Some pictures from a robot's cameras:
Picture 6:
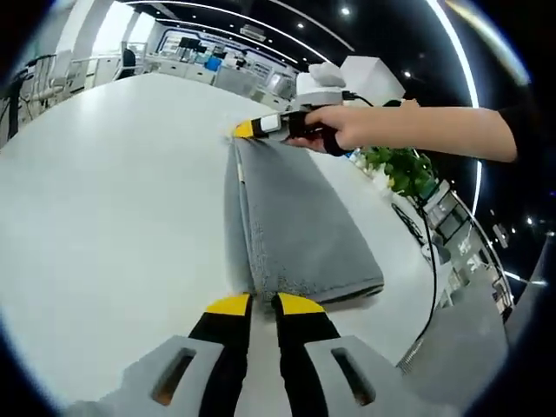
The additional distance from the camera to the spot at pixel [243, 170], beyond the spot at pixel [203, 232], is 6.9 cm.
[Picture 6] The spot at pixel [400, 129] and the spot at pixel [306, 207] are 14.7 cm apart.
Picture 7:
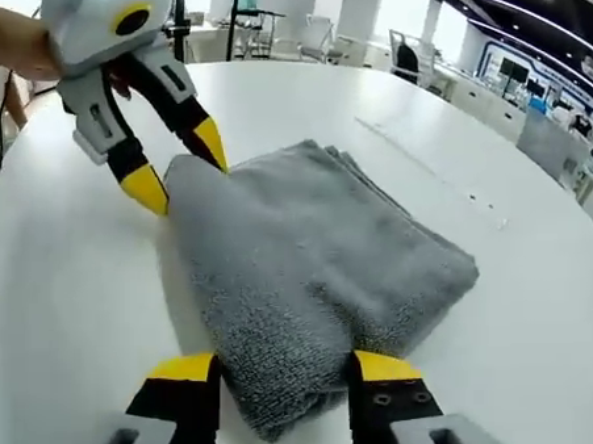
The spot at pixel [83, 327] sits 12.2 cm from the camera.
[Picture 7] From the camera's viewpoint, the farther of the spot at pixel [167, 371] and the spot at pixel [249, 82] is the spot at pixel [249, 82].
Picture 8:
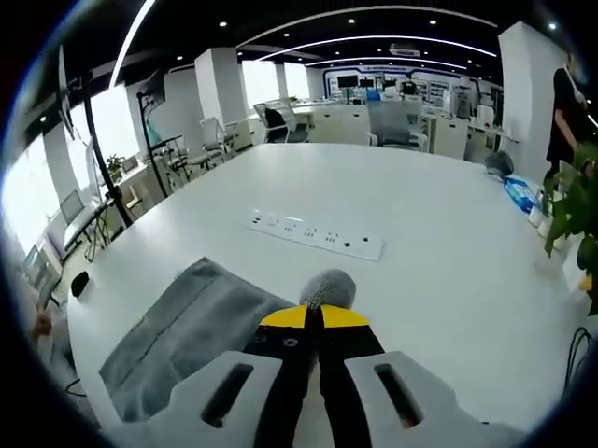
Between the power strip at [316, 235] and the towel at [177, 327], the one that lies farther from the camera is the power strip.
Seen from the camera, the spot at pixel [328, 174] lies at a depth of 57.0 cm.
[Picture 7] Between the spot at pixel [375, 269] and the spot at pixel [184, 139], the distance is 16.7 cm.
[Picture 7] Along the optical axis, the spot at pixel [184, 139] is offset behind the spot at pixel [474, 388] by 6.6 cm.
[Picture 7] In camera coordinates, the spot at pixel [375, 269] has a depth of 14.6 cm.
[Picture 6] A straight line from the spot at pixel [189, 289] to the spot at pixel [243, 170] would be 15.3 cm long.
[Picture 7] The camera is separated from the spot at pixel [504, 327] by 17.1 cm.
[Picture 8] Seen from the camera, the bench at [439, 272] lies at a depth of 24.5 cm.
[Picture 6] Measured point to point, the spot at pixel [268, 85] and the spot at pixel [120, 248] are 407.3 cm apart.
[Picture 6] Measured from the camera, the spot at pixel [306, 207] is 20.6 cm away.
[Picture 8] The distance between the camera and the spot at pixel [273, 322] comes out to 8.7 cm.
